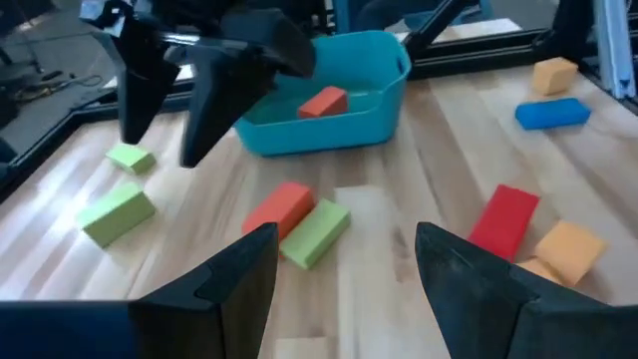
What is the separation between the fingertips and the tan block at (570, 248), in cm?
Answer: 18.1 cm
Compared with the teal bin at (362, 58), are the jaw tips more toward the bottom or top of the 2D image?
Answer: Bottom
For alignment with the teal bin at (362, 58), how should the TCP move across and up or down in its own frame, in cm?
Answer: Right 4.1 cm; up 6.4 cm
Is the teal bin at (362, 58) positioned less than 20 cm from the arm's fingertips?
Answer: No
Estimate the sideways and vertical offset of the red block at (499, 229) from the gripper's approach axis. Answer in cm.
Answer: Right 11.4 cm; down 5.2 cm
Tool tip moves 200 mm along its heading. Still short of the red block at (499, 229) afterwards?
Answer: No
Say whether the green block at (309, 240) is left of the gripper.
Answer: Yes
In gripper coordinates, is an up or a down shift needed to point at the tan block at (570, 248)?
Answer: Down
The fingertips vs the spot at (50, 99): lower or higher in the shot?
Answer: Lower
